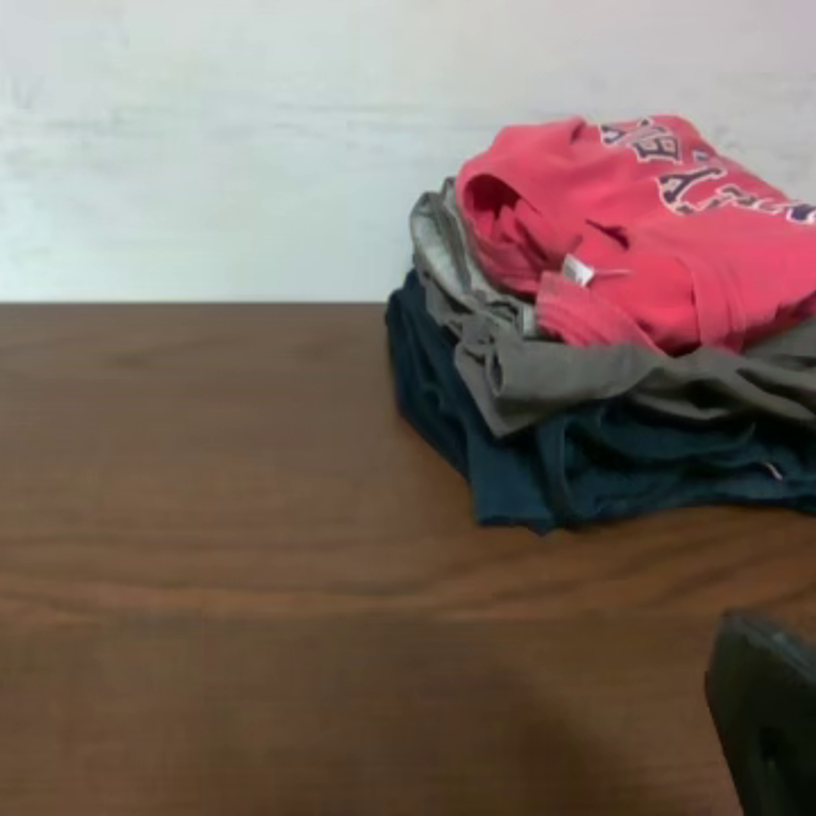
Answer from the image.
Operator: From the wrist camera view, is the red fabric at <721, 259> on the gripper's left side? Answer in JSON.
Robot: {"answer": false}
Operator: How far past the fingertips, in the pointing direction, is the red fabric at <721, 259> (centimetres)? A rough figure will do. Answer in JSON.
Robot: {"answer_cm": 27}
